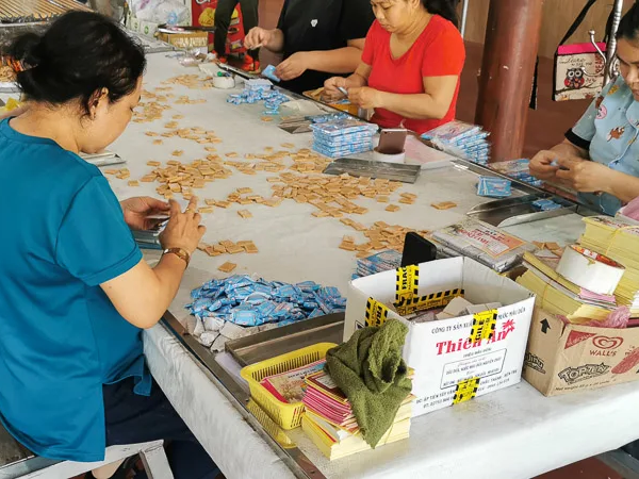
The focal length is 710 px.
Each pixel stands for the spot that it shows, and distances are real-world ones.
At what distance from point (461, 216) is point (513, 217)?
17 centimetres

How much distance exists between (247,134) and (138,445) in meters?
1.60

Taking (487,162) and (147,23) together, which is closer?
(487,162)

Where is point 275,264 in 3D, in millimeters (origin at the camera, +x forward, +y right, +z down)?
(1916, -120, 68)

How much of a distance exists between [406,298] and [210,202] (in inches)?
42.3

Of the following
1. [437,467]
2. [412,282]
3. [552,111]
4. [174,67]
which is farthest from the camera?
[552,111]

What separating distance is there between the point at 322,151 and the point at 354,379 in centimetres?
177

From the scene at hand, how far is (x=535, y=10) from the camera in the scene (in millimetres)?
4649

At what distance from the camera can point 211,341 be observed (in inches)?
60.2

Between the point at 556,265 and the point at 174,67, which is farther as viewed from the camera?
the point at 174,67

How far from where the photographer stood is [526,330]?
4.28 ft

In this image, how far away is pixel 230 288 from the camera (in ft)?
5.40

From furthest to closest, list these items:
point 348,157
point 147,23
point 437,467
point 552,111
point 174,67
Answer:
1. point 552,111
2. point 147,23
3. point 174,67
4. point 348,157
5. point 437,467

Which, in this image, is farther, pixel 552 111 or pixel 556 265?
pixel 552 111

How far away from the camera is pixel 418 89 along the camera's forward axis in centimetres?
332

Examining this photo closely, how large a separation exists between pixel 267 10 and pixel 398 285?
11940 mm

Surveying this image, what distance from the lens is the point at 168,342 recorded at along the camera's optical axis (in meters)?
1.56

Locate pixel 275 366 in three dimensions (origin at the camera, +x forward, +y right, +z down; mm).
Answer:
(1345, -84, 242)

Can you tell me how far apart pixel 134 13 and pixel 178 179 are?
11.0 feet

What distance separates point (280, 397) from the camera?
1229mm

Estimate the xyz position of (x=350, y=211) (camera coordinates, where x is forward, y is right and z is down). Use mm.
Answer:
(2277, 101, -91)

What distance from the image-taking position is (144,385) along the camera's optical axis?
1.73 metres

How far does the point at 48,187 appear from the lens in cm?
136
